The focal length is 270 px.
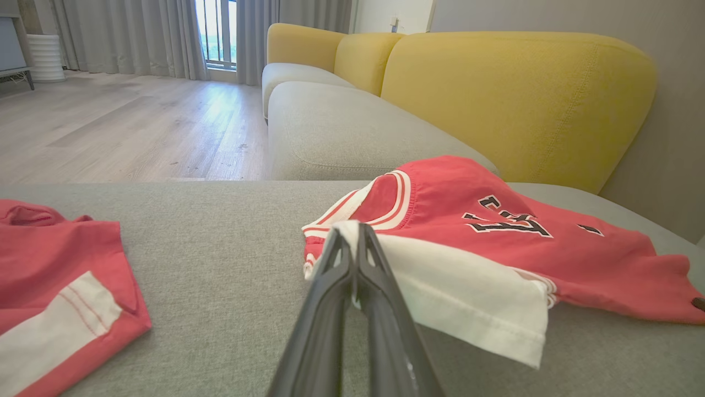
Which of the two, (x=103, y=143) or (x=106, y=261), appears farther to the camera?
(x=103, y=143)

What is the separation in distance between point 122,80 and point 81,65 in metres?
0.664

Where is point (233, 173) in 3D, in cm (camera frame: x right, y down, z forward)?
(-51.3, -16.2, 115.7)

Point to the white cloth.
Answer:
[468, 281]

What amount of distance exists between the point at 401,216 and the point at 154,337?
0.219m

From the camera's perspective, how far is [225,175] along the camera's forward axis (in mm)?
1127

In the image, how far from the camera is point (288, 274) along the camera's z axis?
0.203 meters

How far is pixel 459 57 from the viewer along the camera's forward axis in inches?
36.39

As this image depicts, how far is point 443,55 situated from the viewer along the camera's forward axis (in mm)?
1008

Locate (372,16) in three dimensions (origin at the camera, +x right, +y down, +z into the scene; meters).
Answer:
(0.178, -1.792, 2.434)

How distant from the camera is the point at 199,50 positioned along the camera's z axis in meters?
2.830

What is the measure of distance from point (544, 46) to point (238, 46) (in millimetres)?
3181

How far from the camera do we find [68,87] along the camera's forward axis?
199.9 centimetres

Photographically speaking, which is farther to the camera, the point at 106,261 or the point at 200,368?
the point at 106,261

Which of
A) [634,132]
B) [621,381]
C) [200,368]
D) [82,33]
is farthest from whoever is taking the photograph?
[82,33]

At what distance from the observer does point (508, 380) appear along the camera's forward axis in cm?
16.0

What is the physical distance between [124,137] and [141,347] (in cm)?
163.4

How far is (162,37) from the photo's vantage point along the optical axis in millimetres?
2695
